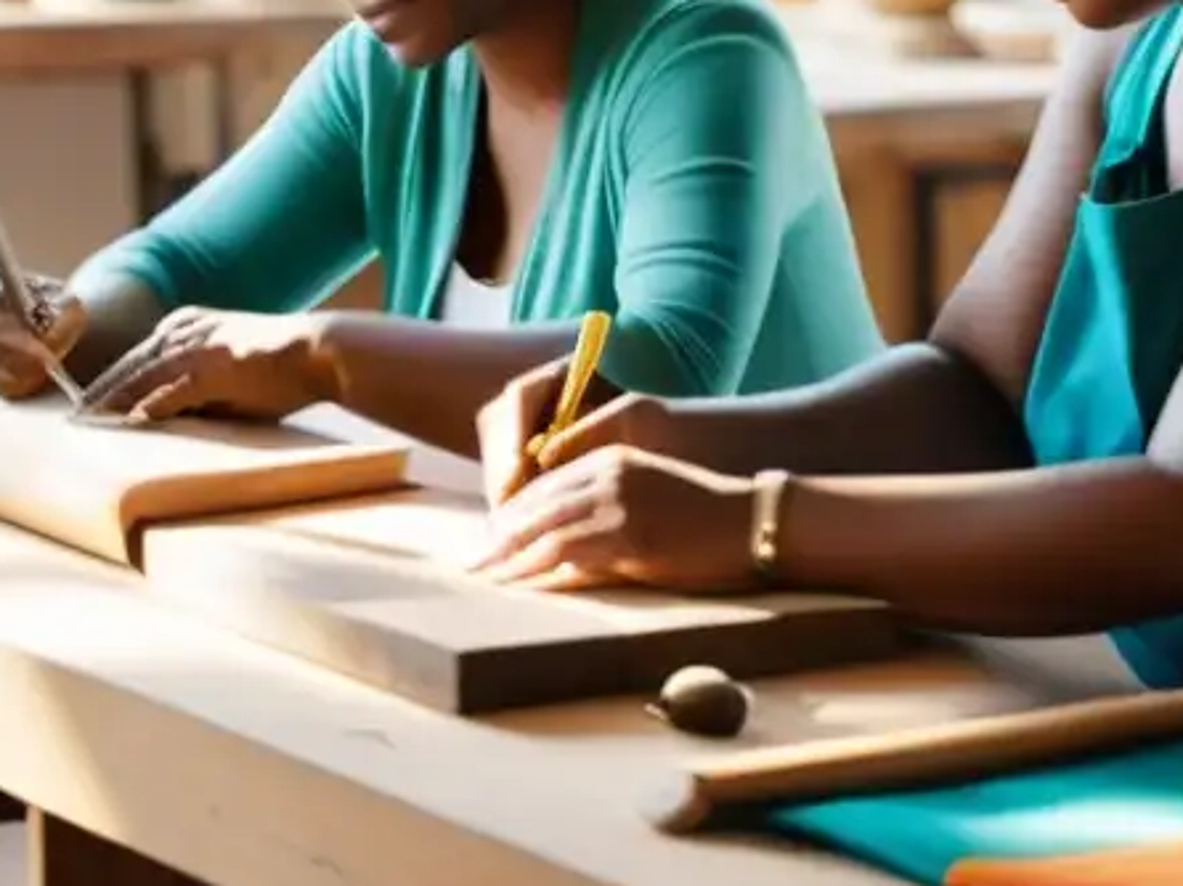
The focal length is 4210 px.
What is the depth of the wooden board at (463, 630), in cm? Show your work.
Endpoints: (144, 539), (907, 644)
Actual size ≈ 37.4 cm
Apparent size = √((907 - 144)² + (644 - 539)²) = 770 px
Depth = focal length × actual size / apparent size = 4210 × 37.4 / 770 = 204.5 cm
